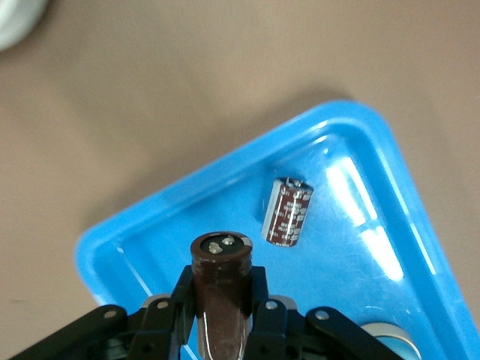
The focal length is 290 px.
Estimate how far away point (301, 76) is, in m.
0.21
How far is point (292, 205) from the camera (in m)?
0.20
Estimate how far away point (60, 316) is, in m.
0.29
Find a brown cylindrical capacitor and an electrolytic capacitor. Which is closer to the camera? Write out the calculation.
Brown cylindrical capacitor: at (222, 254), depth ≈ 13.3 cm
Electrolytic capacitor: at (290, 195), depth ≈ 20.3 cm
Comparison: 13.3 < 20.3
Closer: brown cylindrical capacitor
